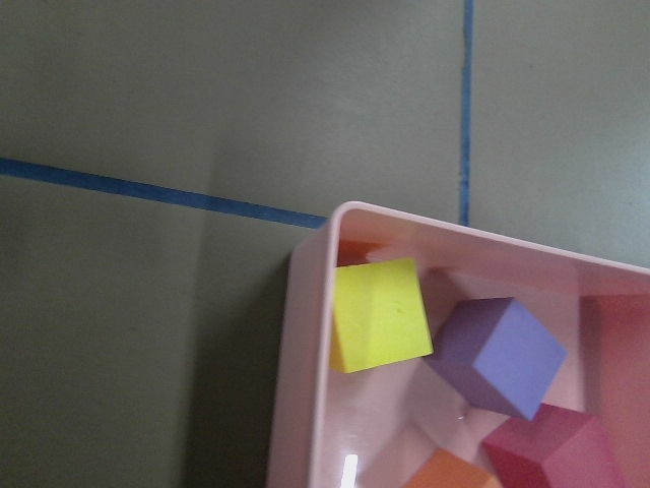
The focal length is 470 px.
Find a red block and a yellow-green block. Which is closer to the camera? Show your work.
Red block: at (561, 449), depth ≈ 32.7 cm
Yellow-green block: at (380, 319), depth ≈ 29.0 cm
Compare the depths: 29.0 < 32.7
Closer: yellow-green block
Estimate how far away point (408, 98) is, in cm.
39.4
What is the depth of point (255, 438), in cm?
31.2
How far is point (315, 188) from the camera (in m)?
0.353
